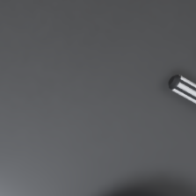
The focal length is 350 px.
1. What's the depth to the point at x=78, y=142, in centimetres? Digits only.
33.4
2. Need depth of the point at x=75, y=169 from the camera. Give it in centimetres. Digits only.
33.1
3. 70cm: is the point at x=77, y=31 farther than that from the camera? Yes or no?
No.
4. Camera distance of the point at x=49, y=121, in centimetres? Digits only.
32.8
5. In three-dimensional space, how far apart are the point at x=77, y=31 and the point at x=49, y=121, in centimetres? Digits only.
9.1
